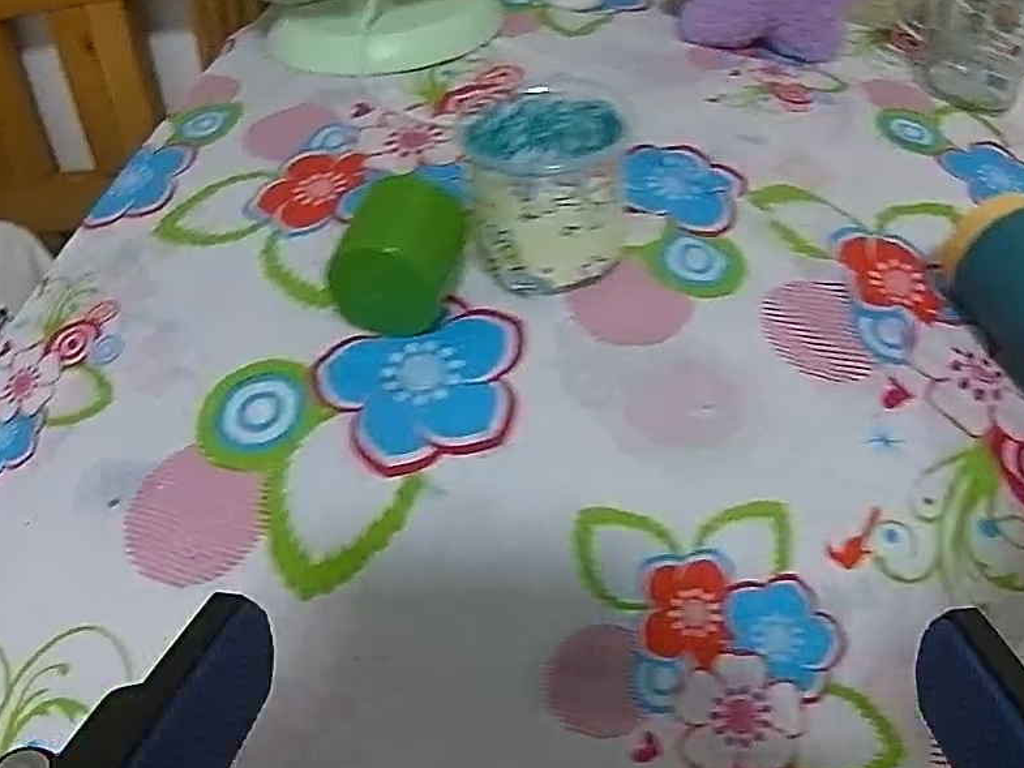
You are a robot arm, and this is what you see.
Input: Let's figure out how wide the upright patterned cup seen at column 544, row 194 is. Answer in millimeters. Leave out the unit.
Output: 61
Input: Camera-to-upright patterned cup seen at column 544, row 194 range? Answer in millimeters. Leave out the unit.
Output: 308
